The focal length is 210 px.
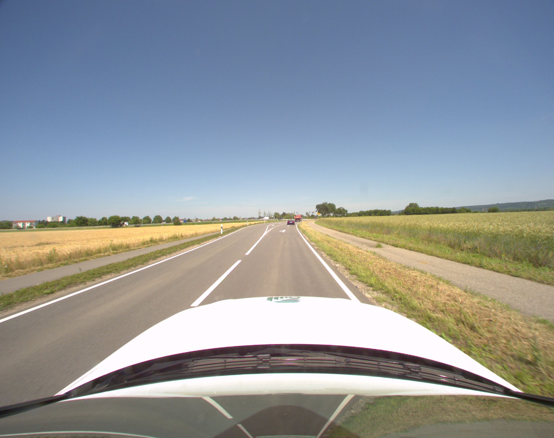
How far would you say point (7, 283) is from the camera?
7.70 metres

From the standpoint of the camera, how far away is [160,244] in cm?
2027

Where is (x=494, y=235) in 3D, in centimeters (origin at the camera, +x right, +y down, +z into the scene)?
(915, 73, 889)

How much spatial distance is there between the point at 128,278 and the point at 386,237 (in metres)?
14.5

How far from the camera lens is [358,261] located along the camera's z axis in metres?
6.99

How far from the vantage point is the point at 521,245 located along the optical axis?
7868 mm

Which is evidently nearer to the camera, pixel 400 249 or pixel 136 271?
pixel 136 271

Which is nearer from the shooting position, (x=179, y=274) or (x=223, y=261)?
(x=179, y=274)

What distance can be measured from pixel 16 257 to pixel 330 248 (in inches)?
598

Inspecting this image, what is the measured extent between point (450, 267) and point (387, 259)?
1.85 metres

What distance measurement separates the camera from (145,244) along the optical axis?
19.5 m

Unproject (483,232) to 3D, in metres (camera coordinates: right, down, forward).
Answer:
(9.53, 0.67, 9.76)

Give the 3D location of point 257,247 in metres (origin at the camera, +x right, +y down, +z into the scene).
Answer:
(-1.27, 1.54, 11.07)

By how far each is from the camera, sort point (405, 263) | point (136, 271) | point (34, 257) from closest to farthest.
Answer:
point (136, 271) < point (405, 263) < point (34, 257)

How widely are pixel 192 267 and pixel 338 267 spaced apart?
456 centimetres

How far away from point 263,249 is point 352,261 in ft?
15.2

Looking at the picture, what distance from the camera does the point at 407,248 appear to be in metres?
11.2

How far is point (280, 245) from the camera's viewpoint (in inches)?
458

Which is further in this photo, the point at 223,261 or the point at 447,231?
the point at 447,231

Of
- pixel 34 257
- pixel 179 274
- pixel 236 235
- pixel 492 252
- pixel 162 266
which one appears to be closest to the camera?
pixel 179 274

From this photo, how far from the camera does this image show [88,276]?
5.64 metres

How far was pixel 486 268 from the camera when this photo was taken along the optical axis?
6866 mm

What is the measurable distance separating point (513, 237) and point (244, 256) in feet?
35.2
